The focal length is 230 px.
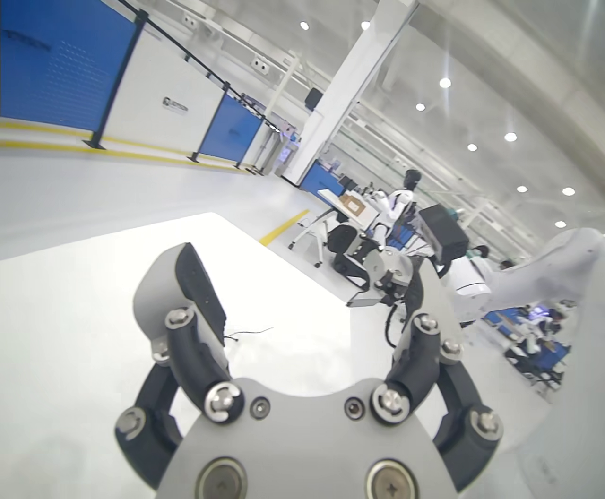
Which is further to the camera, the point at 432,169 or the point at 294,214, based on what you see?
the point at 432,169

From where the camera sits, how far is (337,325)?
65.5 cm

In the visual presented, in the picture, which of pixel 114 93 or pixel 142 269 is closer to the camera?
pixel 142 269

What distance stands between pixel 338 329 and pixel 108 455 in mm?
527

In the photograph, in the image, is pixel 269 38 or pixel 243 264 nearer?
pixel 243 264

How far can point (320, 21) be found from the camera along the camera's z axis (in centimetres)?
384.5

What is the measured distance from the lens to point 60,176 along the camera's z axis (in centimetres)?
138.8

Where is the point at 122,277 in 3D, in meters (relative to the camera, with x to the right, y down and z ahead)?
(-0.314, 0.047, 0.368)

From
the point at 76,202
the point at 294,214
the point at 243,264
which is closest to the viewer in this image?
the point at 243,264

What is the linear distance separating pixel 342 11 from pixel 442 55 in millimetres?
1806

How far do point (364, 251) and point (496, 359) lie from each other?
4.706 m

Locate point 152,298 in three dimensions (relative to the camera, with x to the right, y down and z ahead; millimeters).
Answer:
(-56, 18, 79)

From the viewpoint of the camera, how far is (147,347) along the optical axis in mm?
307

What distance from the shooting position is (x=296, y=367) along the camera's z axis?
17.34 inches

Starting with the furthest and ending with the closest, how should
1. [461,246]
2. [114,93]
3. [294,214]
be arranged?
[294,214] → [114,93] → [461,246]

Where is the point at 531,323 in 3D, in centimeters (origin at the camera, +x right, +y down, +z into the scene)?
(411.4, 136.6, 387.3)

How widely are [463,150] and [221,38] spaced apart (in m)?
5.672

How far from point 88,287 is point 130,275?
66 mm

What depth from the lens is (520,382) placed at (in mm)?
3228

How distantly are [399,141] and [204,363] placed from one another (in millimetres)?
6391

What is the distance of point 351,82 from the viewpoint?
3.911 metres

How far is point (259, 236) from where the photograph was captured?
2.474 metres

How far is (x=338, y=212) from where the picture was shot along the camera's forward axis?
2.530m
